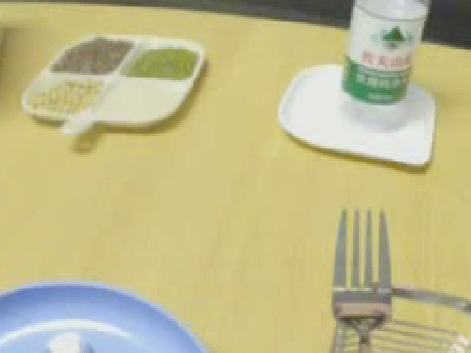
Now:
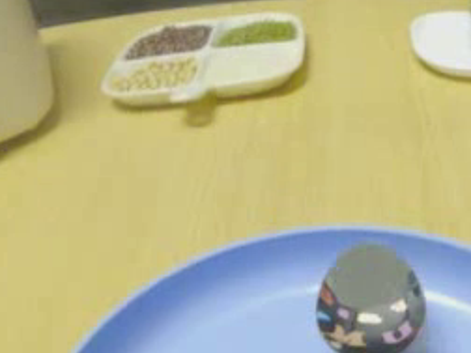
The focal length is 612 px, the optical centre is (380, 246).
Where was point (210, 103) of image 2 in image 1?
[96, 132]
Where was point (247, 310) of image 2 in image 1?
[41, 333]
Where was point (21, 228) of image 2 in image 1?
out of view
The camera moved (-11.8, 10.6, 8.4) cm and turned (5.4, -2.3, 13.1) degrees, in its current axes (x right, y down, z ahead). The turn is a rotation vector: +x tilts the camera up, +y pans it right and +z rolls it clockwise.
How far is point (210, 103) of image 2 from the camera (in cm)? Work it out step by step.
Match in image 1: (96, 132)
Lens distortion: too large to triangulate
Depth by eye ≈ 42.0 cm
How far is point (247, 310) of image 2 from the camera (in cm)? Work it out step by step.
Match in image 1: (41, 333)
Lens distortion: too large to triangulate
Depth by eye ≈ 24.9 cm
